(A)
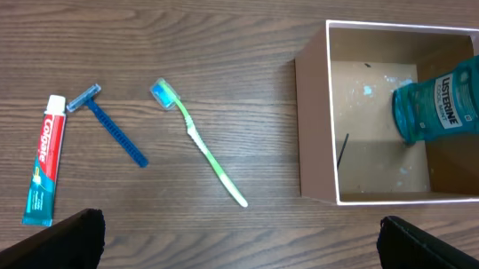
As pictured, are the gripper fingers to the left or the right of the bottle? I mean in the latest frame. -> left
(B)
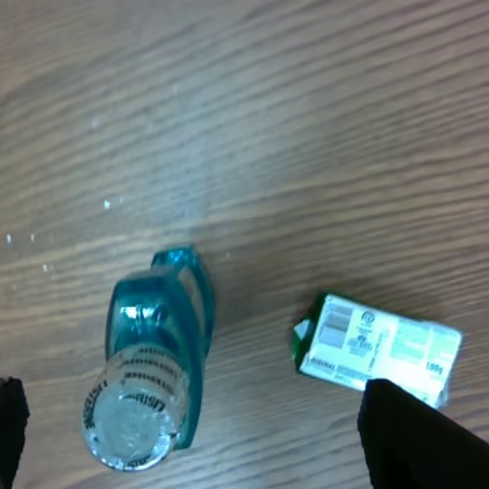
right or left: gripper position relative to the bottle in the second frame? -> right
